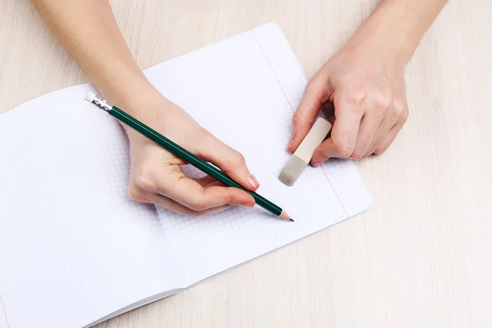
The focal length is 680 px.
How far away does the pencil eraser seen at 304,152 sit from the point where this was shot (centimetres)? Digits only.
56.4
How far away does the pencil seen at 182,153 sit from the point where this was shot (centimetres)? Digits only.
51.6
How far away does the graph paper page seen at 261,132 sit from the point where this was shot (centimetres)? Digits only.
58.6
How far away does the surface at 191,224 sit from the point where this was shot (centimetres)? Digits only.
55.6
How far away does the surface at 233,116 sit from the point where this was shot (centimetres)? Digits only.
59.1
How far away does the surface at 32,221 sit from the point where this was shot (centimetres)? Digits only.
54.6
